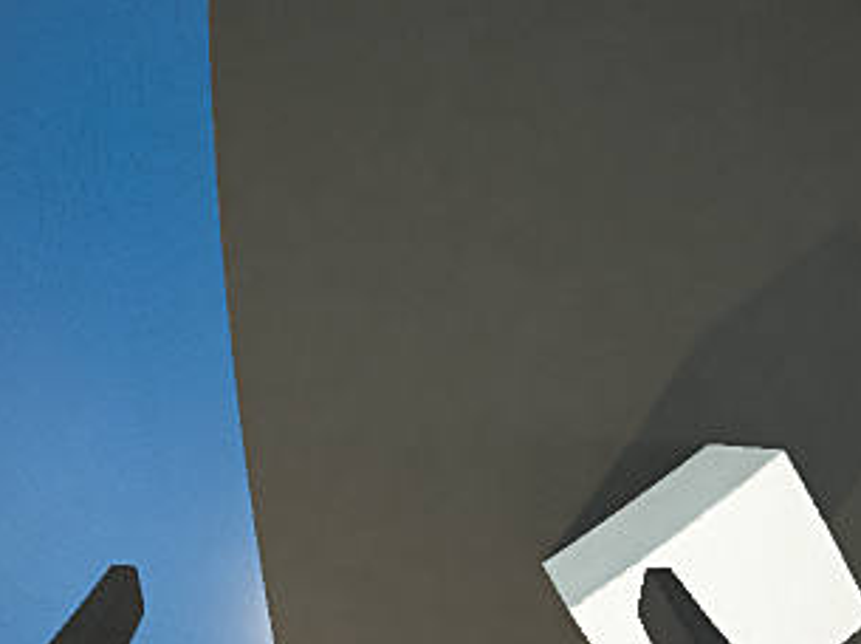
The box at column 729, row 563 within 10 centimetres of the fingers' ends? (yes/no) no
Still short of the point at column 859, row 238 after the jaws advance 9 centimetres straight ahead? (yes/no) yes
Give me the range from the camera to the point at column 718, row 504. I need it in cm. 21.7 centimetres
